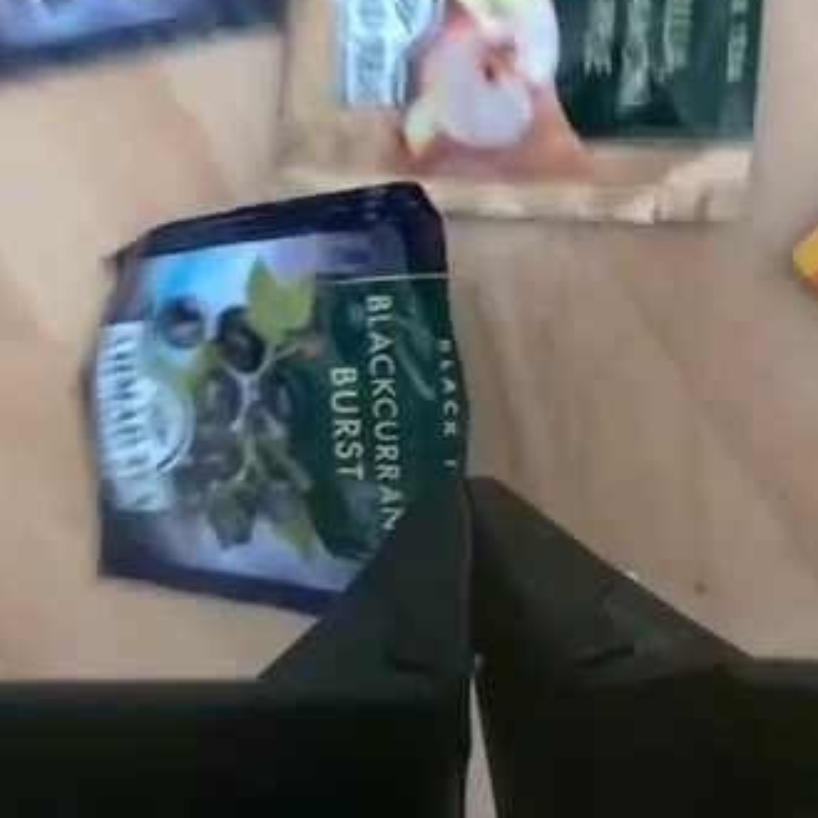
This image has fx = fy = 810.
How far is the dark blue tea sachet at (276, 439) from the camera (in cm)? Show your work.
True size ≈ 6.8 cm
Edges: (254, 204), (292, 607)
Size in pixels = √((292 − 254)² + (607 − 204)²) = 405 px
Depth = focal length × true size / size in pixels = 810 × 6.8 / 405 = 13.6 cm
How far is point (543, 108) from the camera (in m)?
0.129
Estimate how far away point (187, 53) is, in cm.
14.4
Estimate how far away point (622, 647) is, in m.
0.062
